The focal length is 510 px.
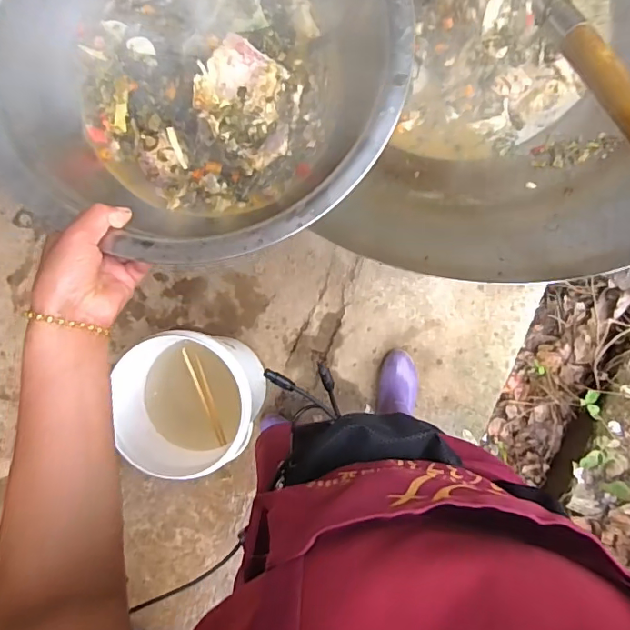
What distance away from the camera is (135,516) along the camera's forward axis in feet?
4.559

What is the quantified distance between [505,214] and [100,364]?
1.507 ft

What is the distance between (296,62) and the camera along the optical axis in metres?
0.479

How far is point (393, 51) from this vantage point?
0.388 metres

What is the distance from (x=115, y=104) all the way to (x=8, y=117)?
0.273 ft

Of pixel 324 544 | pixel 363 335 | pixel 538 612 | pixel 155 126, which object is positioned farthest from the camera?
pixel 363 335

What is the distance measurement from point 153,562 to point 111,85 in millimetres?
1303

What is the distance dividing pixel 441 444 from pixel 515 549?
270 millimetres

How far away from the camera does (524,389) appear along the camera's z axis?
4.890 ft

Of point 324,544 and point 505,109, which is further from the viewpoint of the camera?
point 505,109

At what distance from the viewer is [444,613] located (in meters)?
0.218

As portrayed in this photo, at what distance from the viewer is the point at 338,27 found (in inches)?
18.23

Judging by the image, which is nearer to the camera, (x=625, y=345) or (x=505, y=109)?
(x=505, y=109)

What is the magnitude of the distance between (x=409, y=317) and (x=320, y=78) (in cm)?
89.6

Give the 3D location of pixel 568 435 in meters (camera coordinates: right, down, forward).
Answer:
(0.719, 0.341, 1.453)

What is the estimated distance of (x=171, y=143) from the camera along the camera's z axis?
444 mm

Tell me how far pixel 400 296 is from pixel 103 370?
1.012 meters

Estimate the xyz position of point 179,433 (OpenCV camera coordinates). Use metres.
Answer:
(-0.332, 0.290, 1.252)

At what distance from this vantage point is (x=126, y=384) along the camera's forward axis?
3.419 ft

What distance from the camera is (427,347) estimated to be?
1.303 m

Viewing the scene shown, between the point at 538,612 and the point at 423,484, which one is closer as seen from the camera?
the point at 538,612

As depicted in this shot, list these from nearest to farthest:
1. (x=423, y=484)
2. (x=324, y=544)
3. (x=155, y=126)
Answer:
(x=324, y=544) → (x=423, y=484) → (x=155, y=126)

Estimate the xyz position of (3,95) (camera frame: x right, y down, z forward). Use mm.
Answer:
(-245, -173, 404)
